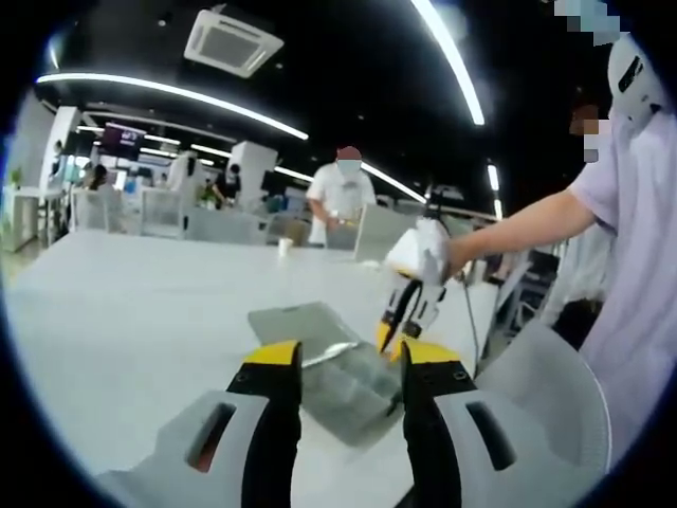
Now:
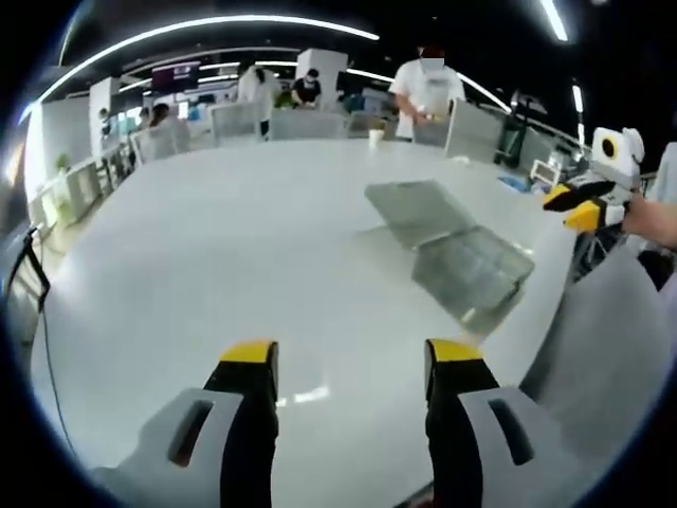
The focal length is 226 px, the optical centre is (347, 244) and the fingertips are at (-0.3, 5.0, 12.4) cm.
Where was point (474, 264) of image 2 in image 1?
[350, 385]
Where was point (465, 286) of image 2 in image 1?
[343, 406]
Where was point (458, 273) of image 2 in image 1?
[334, 395]
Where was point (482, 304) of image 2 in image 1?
[361, 422]
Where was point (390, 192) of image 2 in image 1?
[273, 317]
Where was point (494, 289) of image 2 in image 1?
[371, 407]
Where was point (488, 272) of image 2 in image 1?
[363, 392]
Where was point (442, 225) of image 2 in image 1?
[322, 348]
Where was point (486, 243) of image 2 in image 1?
[365, 362]
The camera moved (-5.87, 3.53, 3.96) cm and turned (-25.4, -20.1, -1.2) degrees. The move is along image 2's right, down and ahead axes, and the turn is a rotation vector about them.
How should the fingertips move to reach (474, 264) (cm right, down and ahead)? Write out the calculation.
In image 1: (350, 385)
Lens distortion: too large to triangulate
Depth ≈ 23.8 cm
Right of the camera ≈ 15.1 cm
Down from the camera ≈ 2.3 cm
Offset = (right, down, depth) − fingertips = (15.1, 2.3, 23.8) − (-0.3, 5.0, 12.4) = (15.4, -2.7, 11.4) cm
Is that point where the fingertips would close? no
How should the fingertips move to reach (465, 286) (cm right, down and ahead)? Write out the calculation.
In image 1: (343, 406)
Lens distortion: too large to triangulate
Depth ≈ 25.4 cm
Right of the camera ≈ 15.0 cm
Down from the camera ≈ 5.2 cm
Offset = (right, down, depth) − fingertips = (15.0, 5.2, 25.4) − (-0.3, 5.0, 12.4) = (15.3, 0.2, 13.0) cm
Is that point where the fingertips would close? no
